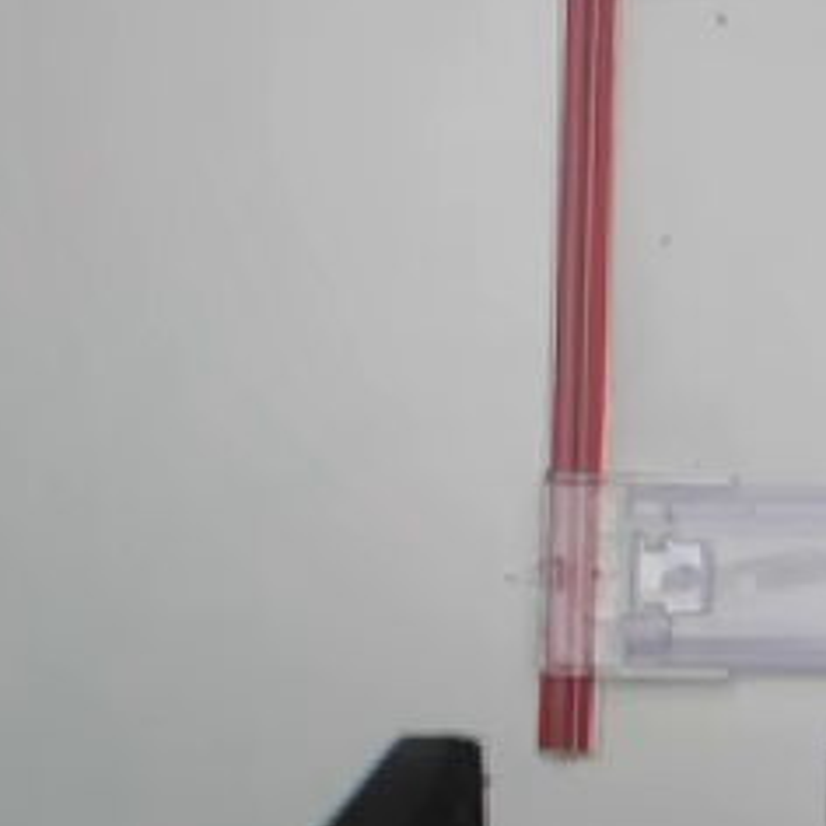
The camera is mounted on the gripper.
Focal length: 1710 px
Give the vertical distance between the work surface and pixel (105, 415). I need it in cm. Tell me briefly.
It's 0.0 cm up.
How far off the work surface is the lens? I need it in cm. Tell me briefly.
It's 32.8 cm up.
